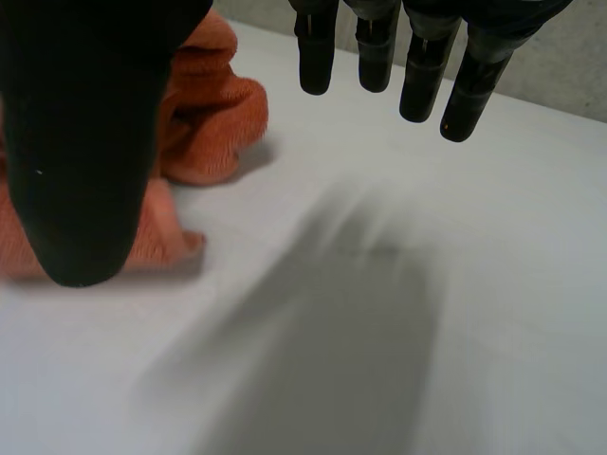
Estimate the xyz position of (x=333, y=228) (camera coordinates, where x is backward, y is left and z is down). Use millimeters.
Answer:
(-241, -21, 3)

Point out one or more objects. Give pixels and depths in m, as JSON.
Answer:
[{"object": "towel", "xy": [205, 115], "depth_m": 0.256}]

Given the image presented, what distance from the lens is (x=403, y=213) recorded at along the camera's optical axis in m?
0.27

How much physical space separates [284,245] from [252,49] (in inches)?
17.74

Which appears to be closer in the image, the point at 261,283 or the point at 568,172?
the point at 261,283

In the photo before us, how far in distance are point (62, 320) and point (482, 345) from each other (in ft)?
0.64

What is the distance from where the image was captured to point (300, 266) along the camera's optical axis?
0.21 meters

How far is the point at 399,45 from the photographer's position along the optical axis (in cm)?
63.2

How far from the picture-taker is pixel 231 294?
185mm

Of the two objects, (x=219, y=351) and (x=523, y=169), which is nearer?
(x=219, y=351)

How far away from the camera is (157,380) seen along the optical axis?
0.480 ft

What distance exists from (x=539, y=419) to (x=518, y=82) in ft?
1.89

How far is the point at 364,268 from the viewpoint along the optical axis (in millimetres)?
216

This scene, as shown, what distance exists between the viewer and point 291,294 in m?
0.19

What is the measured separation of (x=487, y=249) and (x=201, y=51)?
0.23 metres

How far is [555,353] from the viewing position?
186 mm

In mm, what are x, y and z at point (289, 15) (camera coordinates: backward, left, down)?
(-693, 20, -390)

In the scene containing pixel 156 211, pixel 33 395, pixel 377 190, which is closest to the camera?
pixel 33 395
